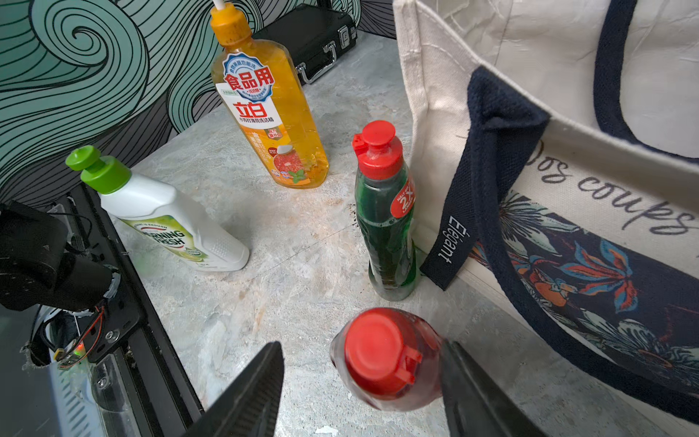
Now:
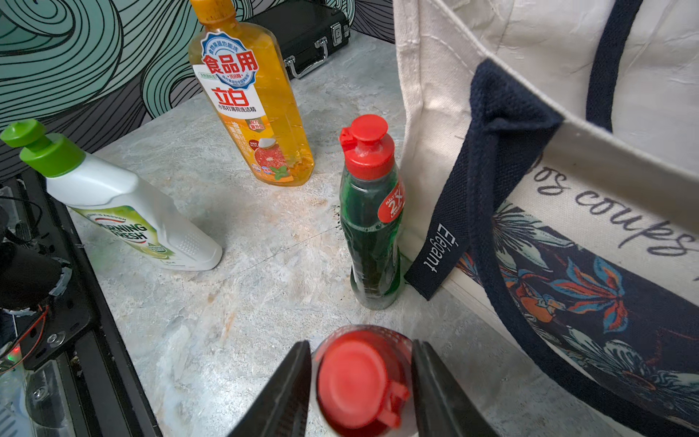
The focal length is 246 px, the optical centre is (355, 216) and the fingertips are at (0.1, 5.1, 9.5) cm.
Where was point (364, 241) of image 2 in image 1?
[379, 235]
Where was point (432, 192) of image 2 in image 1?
[442, 186]
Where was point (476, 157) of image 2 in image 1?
[476, 153]
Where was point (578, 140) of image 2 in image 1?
[566, 133]
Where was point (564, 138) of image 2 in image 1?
[555, 132]
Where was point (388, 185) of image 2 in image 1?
[399, 183]
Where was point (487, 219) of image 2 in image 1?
[492, 210]
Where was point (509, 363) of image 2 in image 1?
[526, 348]
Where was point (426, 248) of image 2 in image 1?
[440, 240]
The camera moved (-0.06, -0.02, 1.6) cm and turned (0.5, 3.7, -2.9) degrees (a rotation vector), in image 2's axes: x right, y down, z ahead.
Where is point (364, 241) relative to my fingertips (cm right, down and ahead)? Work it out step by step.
In image 1: (379, 235)
Lens distortion: small
Corrected for the turn = (379, 235) rotated by (-0.5, -3.7, 2.9) degrees = (362, 238)
Disparity in y = 238 - 241 = -3 px, too small to triangulate
Depth by eye: about 17.1 cm
Right of the camera = (x - centre x) * depth / focal length = (364 - 355) * 17.1 / 246 = 0.6 cm
Down from the camera = (y - centre y) * depth / focal length = (241 - 216) * 17.1 / 246 = 1.7 cm
From the fingertips = (right, down, depth) - fingertips = (0.6, 1.7, 17.1) - (0.1, 5.1, 9.5) = (0.5, -3.4, 7.6) cm
Would the fingertips close on that exact spot? no
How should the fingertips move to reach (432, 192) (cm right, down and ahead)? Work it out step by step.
In image 1: (442, 186)
Lens distortion: small
Corrected for the turn = (442, 186) rotated by (-0.5, -3.7, 2.9) degrees = (426, 193)
Disparity in x = 426 - 432 = -6 px, too small to triangulate
Depth by eye: about 21.1 cm
Right of the camera: about 6.6 cm
Down from the camera: about -1.9 cm
From the fingertips = (right, down, depth) - fingertips = (6.6, -1.9, 21.1) - (0.1, 5.1, 9.5) = (6.5, -7.0, 11.6) cm
Would the fingertips close on that exact spot? no
